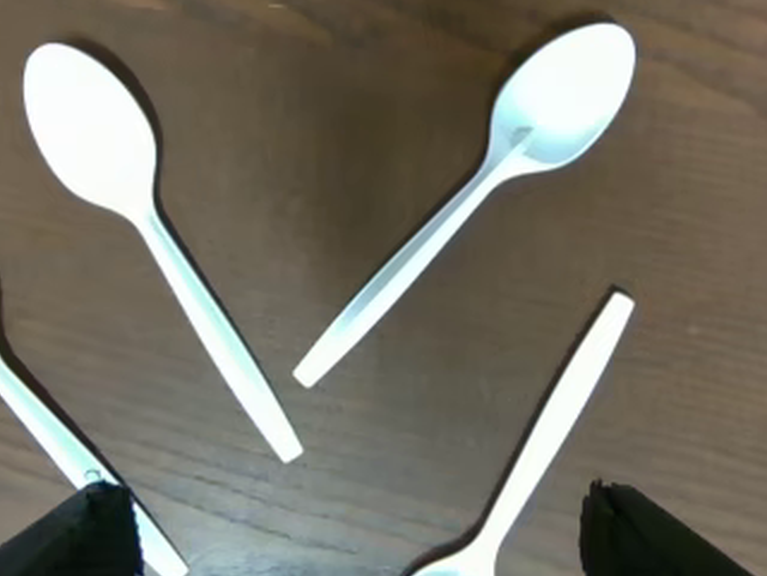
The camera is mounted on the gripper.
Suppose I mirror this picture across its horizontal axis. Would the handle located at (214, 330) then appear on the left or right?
Left.
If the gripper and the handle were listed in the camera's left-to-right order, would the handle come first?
Yes.
